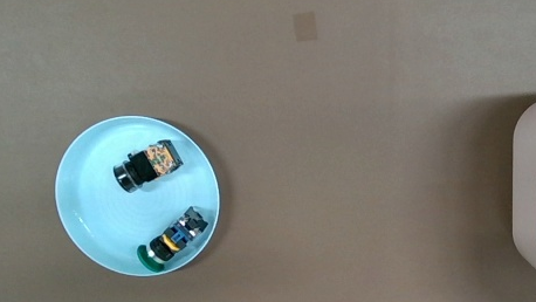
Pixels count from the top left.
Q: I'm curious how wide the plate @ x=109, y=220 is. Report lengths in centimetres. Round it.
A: 18 cm
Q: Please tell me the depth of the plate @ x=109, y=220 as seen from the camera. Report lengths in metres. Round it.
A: 0.53 m
